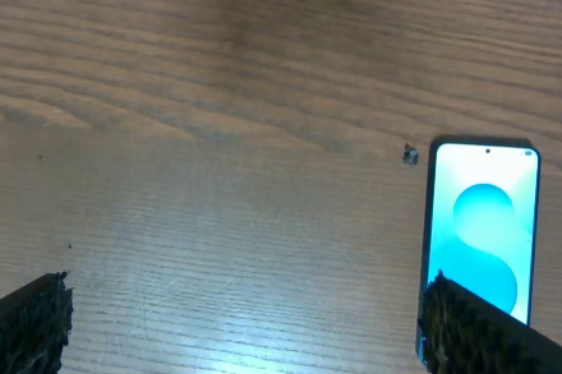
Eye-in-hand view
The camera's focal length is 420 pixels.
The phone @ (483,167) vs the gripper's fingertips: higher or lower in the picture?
higher
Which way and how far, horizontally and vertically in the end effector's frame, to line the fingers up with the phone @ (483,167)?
161 mm to the right, then 61 mm down
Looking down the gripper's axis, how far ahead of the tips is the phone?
180 mm
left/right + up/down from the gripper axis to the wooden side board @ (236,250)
8 mm to the left, then 115 mm down
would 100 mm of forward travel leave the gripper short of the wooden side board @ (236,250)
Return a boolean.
true
